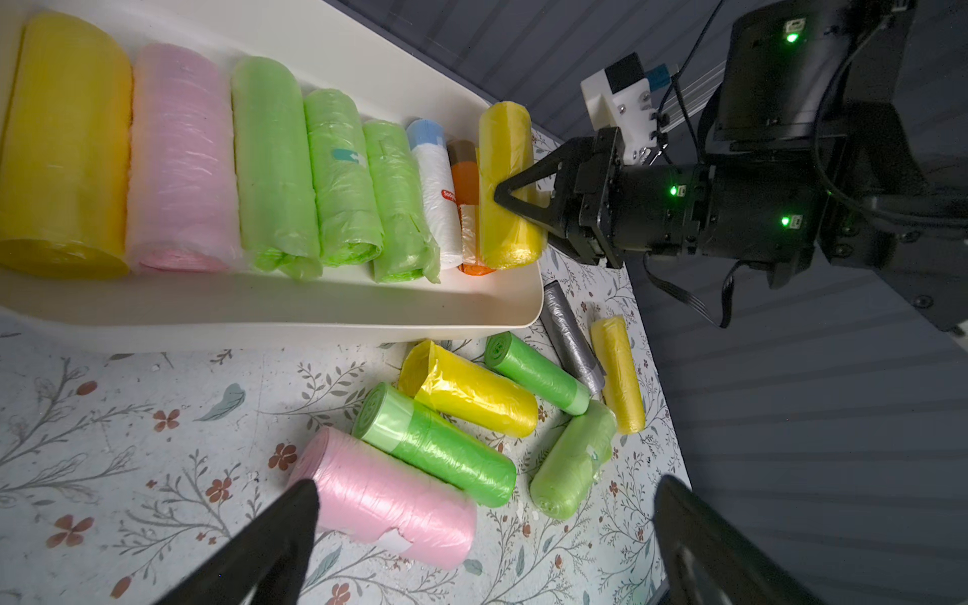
(1) Which is closest to the camera between the green roll near (x=512, y=358) and the yellow roll near (x=451, y=385)? Reply in plain English.
Solution: In this photo, of the green roll near (x=512, y=358) and the yellow roll near (x=451, y=385), the one closer to the camera is the yellow roll.
(2) What's the z-distance of the pink roll near (x=384, y=502) from the camera? Reply in plain English.
Solution: Measured from the camera, the pink roll near (x=384, y=502) is 22.1cm away.
(3) length the yellow roll near (x=451, y=385) please
Reply in plain English.
Solution: Judging from the image, the yellow roll near (x=451, y=385) is about 14.3cm long.
